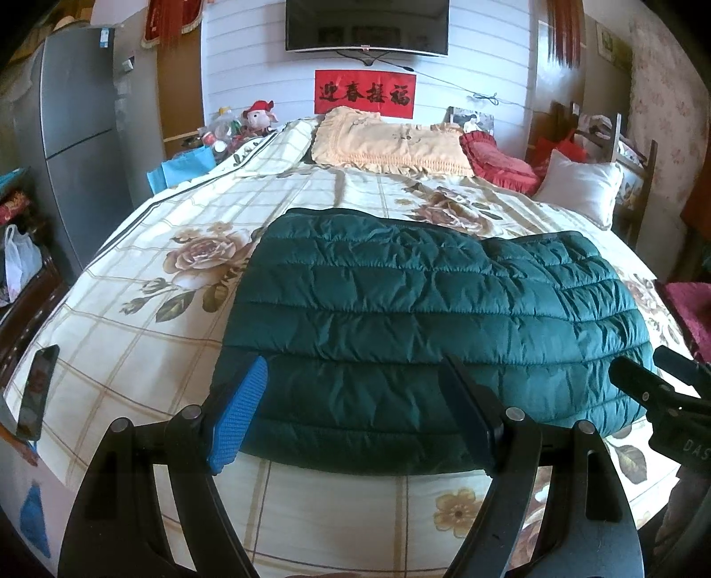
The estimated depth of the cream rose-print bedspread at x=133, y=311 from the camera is 298 mm.
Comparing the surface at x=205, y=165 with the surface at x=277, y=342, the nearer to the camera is the surface at x=277, y=342.
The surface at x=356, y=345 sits 176 mm from the camera.
